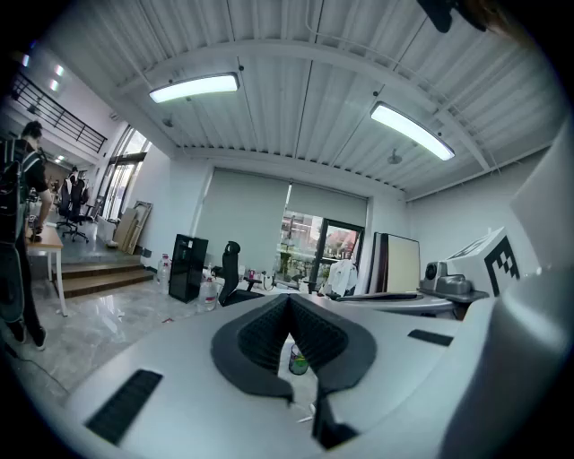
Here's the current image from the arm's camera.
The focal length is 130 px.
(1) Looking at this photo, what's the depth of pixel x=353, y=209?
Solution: 2849 millimeters
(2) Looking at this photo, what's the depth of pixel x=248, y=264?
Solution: 2595 millimeters
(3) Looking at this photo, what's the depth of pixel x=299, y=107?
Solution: 1367 millimeters
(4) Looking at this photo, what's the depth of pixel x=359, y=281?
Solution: 2609 millimeters
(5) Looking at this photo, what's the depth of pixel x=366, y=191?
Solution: 2645 millimeters
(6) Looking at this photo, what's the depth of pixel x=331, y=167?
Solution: 2571 millimeters
